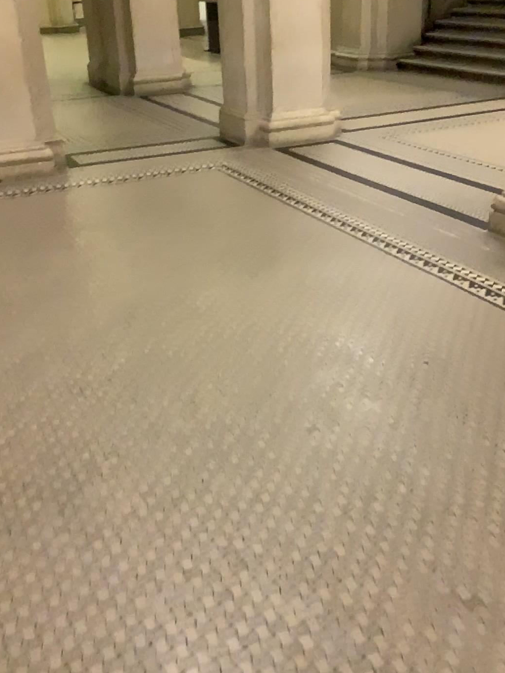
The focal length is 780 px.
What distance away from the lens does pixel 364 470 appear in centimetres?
251

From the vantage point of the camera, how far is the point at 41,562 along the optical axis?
218 centimetres

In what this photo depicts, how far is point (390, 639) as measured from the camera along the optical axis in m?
1.87

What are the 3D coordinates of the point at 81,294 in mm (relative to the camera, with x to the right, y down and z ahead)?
(-873, -216, 4018)

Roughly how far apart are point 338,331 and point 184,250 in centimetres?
144

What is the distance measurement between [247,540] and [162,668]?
484mm

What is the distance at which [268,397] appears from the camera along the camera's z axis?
2.96m

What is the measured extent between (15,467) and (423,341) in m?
1.75

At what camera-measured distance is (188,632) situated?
6.30 feet

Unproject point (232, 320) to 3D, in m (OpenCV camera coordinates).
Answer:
(-0.09, -0.08, 3.64)

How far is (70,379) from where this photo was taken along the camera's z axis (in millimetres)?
3171

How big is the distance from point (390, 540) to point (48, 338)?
1956mm

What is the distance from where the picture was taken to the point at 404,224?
485 cm

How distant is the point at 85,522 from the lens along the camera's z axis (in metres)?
2.34

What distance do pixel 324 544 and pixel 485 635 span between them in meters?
0.50

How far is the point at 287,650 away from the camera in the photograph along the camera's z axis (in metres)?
1.85

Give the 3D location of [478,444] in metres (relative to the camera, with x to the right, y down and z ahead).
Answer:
(0.76, 0.37, 2.62)
